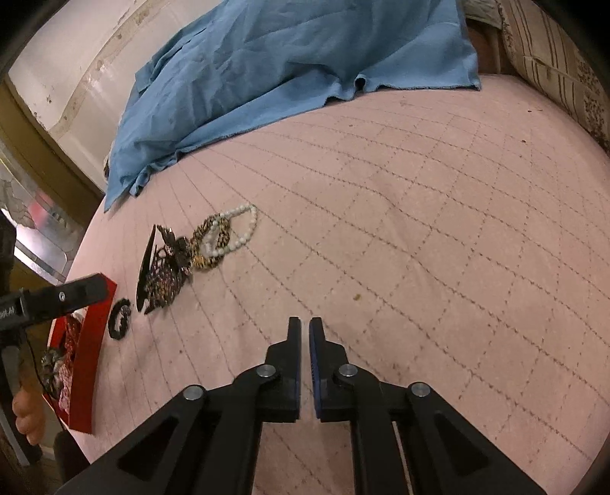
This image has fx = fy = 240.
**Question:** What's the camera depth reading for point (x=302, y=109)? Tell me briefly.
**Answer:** 0.328m.

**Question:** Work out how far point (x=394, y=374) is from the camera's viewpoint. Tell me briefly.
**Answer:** It's 0.107m away.

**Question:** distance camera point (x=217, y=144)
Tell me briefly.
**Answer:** That's 0.393m.

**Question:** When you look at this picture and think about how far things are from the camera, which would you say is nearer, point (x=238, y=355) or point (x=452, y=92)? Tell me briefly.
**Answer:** Point (x=238, y=355) is in front.

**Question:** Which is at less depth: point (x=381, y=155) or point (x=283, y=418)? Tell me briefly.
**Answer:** That would be point (x=283, y=418).

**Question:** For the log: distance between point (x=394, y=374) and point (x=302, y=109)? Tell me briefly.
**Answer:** It comes to 0.386m.

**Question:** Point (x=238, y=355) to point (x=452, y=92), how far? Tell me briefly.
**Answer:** Straight line: 0.429m.

